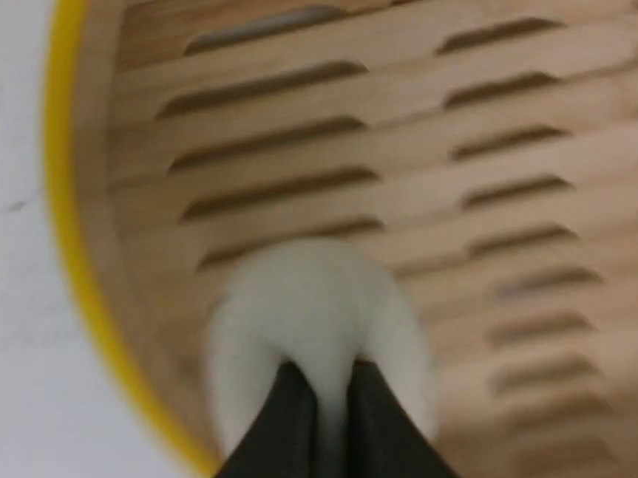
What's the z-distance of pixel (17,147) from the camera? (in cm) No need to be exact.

~20 centimetres

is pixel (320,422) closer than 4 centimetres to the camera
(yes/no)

no

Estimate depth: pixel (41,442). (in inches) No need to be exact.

~9 inches

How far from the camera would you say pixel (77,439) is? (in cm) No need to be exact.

~22 centimetres

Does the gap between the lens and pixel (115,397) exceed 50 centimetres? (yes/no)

no

